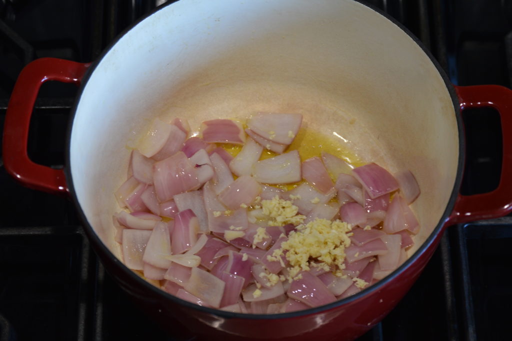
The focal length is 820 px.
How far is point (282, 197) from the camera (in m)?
0.49
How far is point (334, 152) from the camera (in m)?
0.52
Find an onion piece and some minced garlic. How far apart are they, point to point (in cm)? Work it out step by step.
Onion piece: pixel (275, 126), depth ≈ 51.0 cm
Minced garlic: pixel (315, 246), depth ≈ 44.5 cm
Difference across the image ≈ 7.1 cm
Depth difference = 51.0 − 44.5 = 6.5 cm
Total distance = √(difference across the image² + depth difference²) = √(7.1² + 6.5²) = 9.6 cm
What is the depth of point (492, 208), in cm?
39.7
